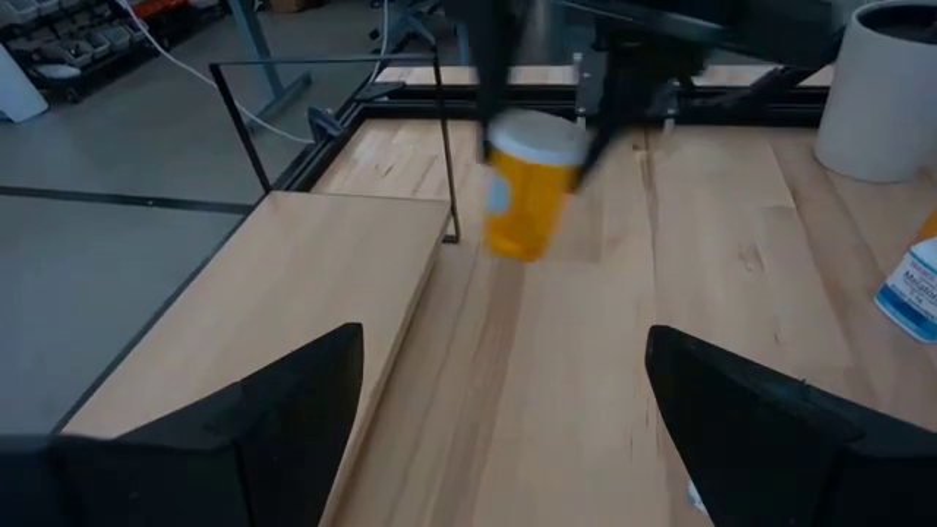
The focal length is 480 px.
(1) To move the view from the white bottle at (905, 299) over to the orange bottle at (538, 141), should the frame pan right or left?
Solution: left
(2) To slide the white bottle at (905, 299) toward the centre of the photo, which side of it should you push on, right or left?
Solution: right
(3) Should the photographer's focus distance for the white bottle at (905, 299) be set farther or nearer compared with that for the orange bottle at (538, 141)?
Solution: farther
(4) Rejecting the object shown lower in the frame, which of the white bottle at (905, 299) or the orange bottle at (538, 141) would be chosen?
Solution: the orange bottle
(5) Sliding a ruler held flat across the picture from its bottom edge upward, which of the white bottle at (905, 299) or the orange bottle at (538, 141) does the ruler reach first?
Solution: the white bottle
